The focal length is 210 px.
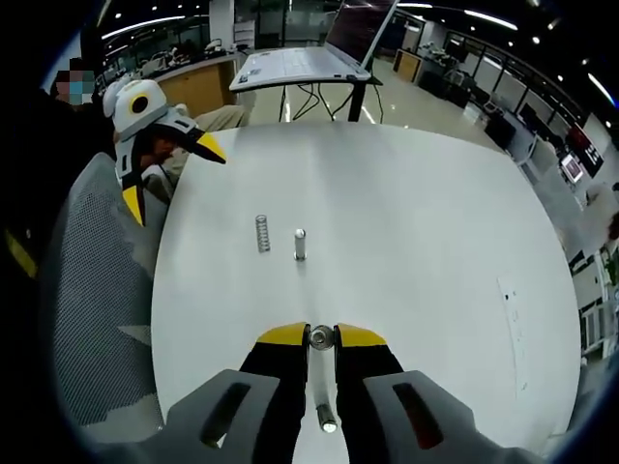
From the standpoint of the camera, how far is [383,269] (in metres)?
0.27

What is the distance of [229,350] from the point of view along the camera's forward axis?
197 mm

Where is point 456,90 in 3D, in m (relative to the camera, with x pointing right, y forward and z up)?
(3.199, 2.993, 3.354)

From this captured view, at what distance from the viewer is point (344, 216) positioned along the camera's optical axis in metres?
0.31

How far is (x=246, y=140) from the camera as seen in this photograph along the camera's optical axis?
15.38 inches

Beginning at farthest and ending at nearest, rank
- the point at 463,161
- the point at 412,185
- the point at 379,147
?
the point at 463,161 > the point at 379,147 > the point at 412,185

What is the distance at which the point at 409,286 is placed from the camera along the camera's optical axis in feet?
0.84

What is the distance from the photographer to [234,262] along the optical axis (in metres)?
0.25

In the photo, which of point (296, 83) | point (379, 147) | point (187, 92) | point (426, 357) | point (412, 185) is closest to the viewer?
point (426, 357)

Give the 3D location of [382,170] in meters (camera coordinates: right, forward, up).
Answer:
(0.125, 0.369, 0.125)

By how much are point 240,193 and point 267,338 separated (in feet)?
0.90

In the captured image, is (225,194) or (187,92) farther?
(187,92)

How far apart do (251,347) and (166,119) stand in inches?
12.24

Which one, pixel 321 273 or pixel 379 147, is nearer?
pixel 321 273

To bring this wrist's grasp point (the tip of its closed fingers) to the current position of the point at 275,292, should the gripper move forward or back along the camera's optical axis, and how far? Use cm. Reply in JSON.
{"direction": "forward", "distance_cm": 11.4}

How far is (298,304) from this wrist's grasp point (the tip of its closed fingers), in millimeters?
115

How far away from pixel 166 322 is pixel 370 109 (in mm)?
2834

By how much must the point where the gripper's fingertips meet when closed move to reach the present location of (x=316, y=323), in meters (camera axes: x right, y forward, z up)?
(-0.005, 0.099, -0.042)

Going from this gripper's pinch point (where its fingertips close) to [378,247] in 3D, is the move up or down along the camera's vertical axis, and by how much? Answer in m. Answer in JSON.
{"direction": "up", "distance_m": 0.044}

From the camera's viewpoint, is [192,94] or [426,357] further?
[192,94]

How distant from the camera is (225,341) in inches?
7.94

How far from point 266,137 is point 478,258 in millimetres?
489

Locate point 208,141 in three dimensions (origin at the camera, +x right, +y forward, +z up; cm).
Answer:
(-13.3, 20.5, 11.4)

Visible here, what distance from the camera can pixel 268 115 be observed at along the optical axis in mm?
1913

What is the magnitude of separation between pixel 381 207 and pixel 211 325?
303 millimetres

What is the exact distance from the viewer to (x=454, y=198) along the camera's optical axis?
0.35 metres

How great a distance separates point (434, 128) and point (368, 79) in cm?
275.3
